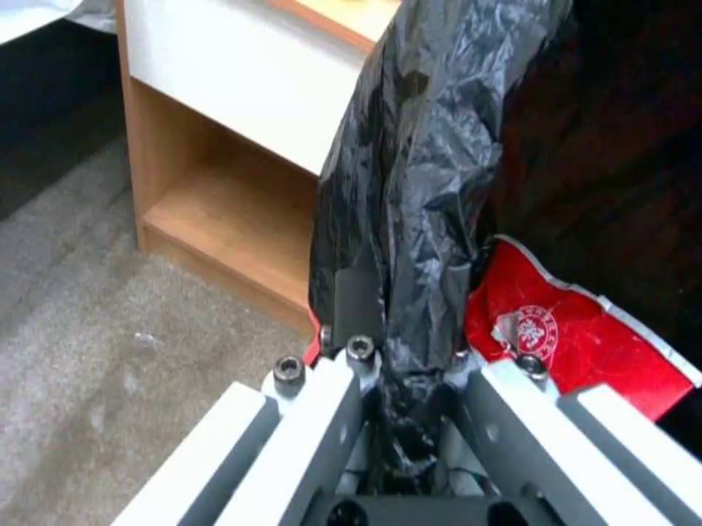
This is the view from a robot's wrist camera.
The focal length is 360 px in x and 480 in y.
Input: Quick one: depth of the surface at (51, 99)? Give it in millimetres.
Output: The surface at (51, 99) sits about 825 mm away.
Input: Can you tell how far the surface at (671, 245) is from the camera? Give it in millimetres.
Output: Close to 201 mm.
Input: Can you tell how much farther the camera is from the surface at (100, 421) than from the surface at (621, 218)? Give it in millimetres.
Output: That's about 300 mm.
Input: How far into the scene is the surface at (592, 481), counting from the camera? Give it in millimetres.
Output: I'd say 57 mm.
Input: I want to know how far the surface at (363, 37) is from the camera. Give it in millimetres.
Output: 395 mm.
